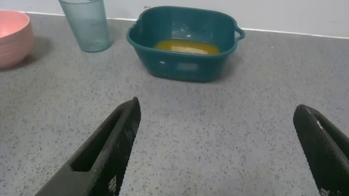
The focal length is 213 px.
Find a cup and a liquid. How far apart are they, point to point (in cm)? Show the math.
Cup: at (87, 23), depth: about 44.0 cm
Liquid: at (186, 46), depth: about 51.9 cm
Difference in the image plane: about 20.3 cm
Depth difference = 51.9 - 44.0 = 7.9 cm
Total distance = sqrt(difference in the image plane^2 + depth difference^2) = sqrt(20.3^2 + 7.9^2) = 21.8 cm
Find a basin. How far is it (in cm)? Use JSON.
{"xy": [184, 64], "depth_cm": 37.9}
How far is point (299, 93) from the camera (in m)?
0.431
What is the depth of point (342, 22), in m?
0.606
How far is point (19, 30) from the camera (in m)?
0.392
